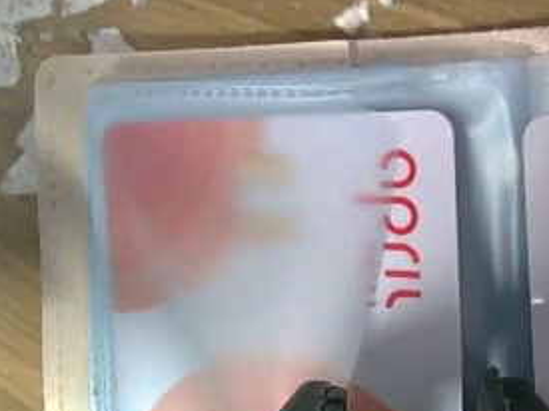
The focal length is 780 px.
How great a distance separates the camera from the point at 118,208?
0.400 feet

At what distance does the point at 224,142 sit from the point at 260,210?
11 millimetres

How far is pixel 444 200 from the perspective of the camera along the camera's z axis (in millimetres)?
93

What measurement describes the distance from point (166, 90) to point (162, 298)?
0.098ft

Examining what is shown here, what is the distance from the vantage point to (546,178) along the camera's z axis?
0.087 m

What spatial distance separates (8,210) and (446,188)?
9.1cm

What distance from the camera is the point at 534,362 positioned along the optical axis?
8.9 centimetres

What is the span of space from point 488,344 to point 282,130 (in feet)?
0.124

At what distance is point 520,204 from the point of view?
0.089 metres

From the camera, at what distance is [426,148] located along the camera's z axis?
93 millimetres

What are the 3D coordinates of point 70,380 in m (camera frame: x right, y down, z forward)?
(-0.033, 0.028, 0.137)

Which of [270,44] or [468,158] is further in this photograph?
[270,44]

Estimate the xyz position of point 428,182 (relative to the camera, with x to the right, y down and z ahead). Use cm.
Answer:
(1.9, -0.3, 9.3)

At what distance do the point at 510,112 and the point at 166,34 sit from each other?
60mm

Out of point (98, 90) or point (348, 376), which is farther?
point (98, 90)

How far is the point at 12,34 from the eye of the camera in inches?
5.80

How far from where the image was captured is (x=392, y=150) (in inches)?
3.74

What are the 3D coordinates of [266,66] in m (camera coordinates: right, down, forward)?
(-0.001, -0.020, 0.113)

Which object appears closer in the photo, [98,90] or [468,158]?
[468,158]

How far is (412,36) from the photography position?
0.101 m
